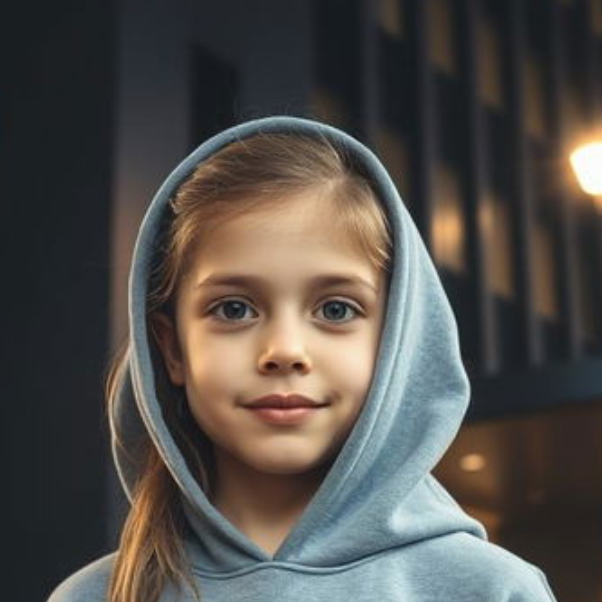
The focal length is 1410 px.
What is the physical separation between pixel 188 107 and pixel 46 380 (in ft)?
13.9

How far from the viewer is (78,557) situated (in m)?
17.3

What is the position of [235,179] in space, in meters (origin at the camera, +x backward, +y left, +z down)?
(-1.73, 0.08, -0.15)

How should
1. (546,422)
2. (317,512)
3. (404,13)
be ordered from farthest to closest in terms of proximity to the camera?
(404,13), (546,422), (317,512)

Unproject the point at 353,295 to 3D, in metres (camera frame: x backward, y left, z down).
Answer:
(-1.69, -0.06, -0.01)

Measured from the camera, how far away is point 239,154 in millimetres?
1773

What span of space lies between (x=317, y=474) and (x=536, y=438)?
17.3 metres

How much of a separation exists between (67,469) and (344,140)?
53.6ft

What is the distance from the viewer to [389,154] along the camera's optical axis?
78.9ft

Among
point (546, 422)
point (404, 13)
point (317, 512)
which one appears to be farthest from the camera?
point (404, 13)

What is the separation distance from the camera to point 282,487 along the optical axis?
5.62ft

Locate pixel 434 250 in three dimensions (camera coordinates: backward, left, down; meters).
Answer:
(-23.94, -2.27, -0.86)

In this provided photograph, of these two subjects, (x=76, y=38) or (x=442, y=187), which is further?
(x=442, y=187)

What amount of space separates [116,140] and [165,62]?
163 cm

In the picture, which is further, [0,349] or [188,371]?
[0,349]

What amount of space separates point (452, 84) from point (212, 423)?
2521cm

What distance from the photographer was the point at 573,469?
21066 millimetres

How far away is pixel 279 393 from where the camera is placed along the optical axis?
1.63 m

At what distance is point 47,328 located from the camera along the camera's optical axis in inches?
721

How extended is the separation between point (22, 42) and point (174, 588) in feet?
61.6

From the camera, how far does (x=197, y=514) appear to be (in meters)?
1.69

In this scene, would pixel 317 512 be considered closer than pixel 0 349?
Yes

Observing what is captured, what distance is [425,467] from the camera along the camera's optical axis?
5.59ft
